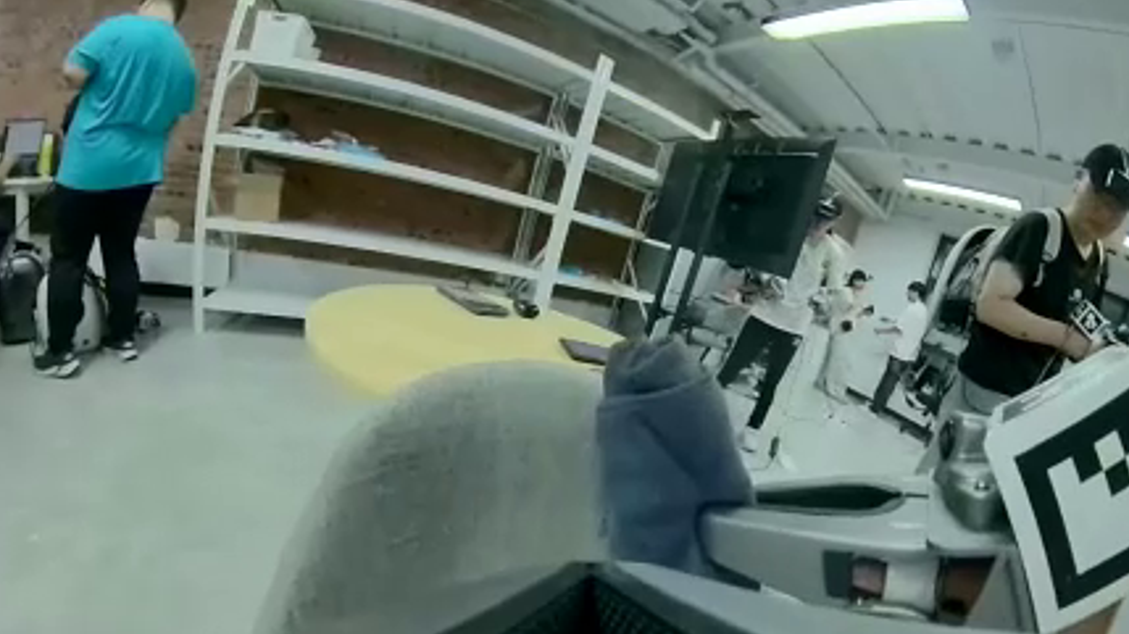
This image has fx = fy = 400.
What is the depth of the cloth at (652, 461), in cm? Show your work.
True size ≈ 6.7 cm
Opposite edges: (598, 461), (743, 461)
Size in pixels = 743 − 598 = 145 px
Depth = focal length × true size / size in pixels = 400 × 6.7 / 145 = 18.5 cm
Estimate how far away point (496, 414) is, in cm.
25.7
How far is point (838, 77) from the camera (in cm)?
246.5
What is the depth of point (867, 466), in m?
2.50
